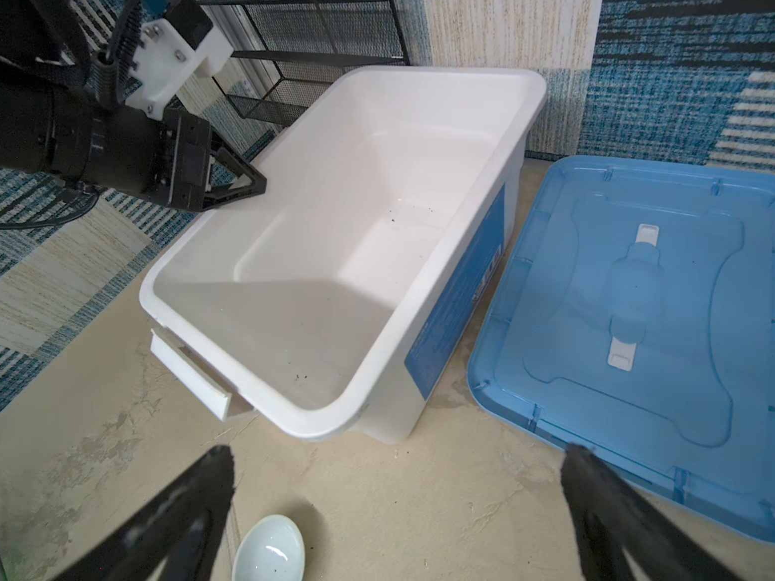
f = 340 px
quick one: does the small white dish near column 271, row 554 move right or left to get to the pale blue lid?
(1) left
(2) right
2
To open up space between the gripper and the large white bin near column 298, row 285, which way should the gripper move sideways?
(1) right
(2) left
1
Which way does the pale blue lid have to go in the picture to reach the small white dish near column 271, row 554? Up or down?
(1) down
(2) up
1
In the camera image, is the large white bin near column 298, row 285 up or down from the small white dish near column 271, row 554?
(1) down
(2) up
2
